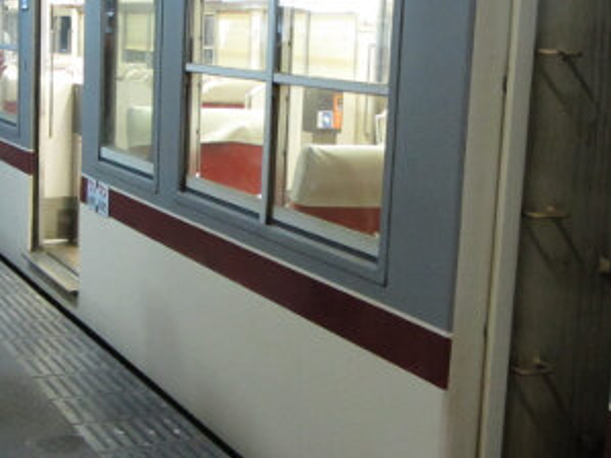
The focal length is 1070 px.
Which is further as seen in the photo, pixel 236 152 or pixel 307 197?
pixel 236 152

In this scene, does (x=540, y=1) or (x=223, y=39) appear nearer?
(x=540, y=1)

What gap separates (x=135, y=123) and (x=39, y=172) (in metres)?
1.74

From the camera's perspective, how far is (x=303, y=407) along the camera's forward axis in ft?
12.7

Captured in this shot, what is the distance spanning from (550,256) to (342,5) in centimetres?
115

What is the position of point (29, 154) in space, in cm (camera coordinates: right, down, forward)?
(-181, -49, 693)

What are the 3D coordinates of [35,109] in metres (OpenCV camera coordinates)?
(-1.73, -0.77, 6.76)

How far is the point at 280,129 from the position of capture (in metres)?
3.96

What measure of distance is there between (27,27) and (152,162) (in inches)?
86.3

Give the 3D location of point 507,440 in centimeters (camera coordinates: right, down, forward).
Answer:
(61, 64, 327)

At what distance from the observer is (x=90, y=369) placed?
5.44 m

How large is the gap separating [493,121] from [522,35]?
0.83 feet

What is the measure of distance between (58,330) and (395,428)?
3193mm

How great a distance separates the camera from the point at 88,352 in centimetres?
569

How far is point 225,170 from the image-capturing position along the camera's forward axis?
478 cm

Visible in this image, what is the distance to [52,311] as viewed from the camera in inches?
253

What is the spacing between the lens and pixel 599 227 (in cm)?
328

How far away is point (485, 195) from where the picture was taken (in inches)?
121

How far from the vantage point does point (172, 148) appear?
4.71 m

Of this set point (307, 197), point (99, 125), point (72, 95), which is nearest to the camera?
point (307, 197)

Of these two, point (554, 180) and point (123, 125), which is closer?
point (554, 180)

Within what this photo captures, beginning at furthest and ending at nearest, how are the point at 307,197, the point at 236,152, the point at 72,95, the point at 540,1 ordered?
the point at 72,95 → the point at 236,152 → the point at 307,197 → the point at 540,1

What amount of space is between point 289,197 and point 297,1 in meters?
0.74
